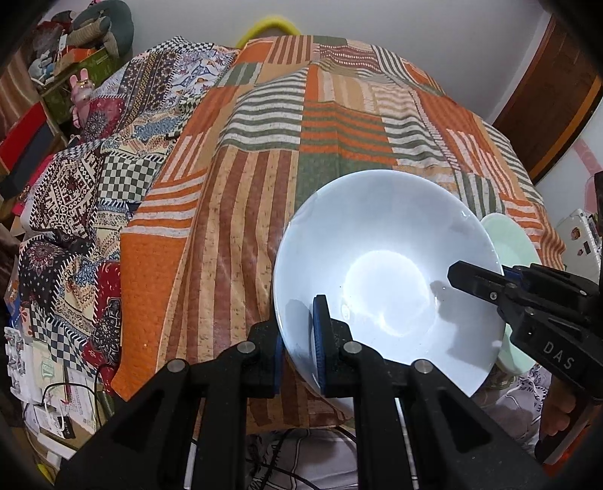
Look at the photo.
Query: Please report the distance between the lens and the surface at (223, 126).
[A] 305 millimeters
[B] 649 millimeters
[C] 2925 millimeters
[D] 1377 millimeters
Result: A
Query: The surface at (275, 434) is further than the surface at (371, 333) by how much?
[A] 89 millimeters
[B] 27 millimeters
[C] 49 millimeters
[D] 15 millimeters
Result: C
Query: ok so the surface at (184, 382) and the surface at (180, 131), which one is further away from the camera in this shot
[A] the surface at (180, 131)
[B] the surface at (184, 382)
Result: A
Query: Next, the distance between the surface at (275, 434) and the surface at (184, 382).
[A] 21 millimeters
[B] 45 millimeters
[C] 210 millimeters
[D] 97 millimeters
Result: C
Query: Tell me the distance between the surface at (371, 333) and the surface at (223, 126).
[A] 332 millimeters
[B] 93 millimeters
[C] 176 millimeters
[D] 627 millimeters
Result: A
